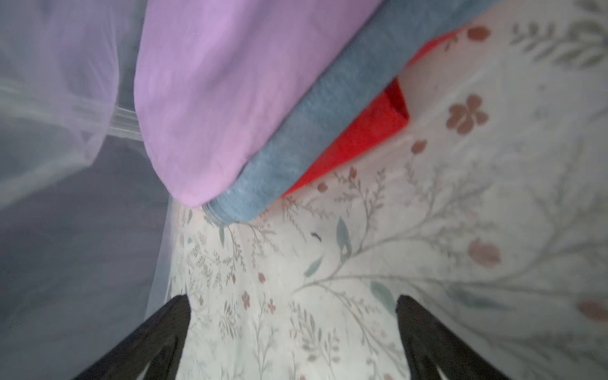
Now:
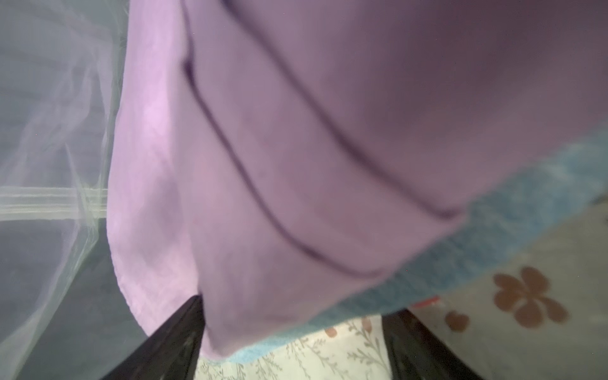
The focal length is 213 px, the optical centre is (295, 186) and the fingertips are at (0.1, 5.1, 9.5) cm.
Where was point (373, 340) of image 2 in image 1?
[356, 182]
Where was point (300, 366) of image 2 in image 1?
[293, 224]
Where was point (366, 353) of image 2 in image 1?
[349, 193]
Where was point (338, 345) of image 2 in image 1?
[327, 196]
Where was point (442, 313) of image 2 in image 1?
[410, 145]
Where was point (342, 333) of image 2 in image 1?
[331, 186]
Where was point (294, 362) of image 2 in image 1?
[288, 223]
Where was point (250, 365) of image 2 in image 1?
[247, 241]
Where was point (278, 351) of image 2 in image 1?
[274, 220]
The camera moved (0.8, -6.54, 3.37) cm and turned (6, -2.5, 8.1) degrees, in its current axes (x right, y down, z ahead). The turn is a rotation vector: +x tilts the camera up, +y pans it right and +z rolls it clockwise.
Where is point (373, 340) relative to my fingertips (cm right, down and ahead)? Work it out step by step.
Same point in image 1: (356, 182)
Lens distortion: small
With the camera's turn undone = (356, 182) rotated by (-6, 2.5, -8.1) degrees = (367, 195)
Parallax in y = 195 - 340 = -145 px
Pixels from centre = 195 - 186 = 9 px
Depth = (focal length * move down - pixels from centre * move ahead) / parallax = (213 * (-6.54) - 9 * 3.37) / (-145) = (-1393.02 - 30.33) / (-145) = -1423.35 / (-145) = 9.8 cm
Right of the camera ~ 3.6 cm
Down from the camera ~ 6.6 cm
From the fingertips = (right, down, depth) - fingertips = (3.6, 6.6, 9.8) - (0.1, 5.1, 9.5) = (3.5, 1.5, 0.3) cm
Between the fingers? maybe
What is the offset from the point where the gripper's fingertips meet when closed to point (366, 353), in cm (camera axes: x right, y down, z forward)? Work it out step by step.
Same point in image 1: (349, 193)
Lens distortion: small
With the camera's turn undone = (349, 193) rotated by (-6, 2.5, -8.1) degrees = (361, 207)
Parallax in y = 207 - 353 = -146 px
Pixels from centre = 207 - 186 = 21 px
Depth = (focal length * move down - pixels from centre * move ahead) / parallax = (213 * (-6.54) - 21 * 3.37) / (-146) = (-1393.02 - 70.77) / (-146) = -1463.79 / (-146) = 10.0 cm
Right of the camera ~ 3.3 cm
Down from the camera ~ 7.3 cm
From the fingertips = (right, down, depth) - fingertips = (3.3, 7.3, 10.0) - (0.1, 5.1, 9.5) = (3.2, 2.2, 0.5) cm
Between the fingers? no
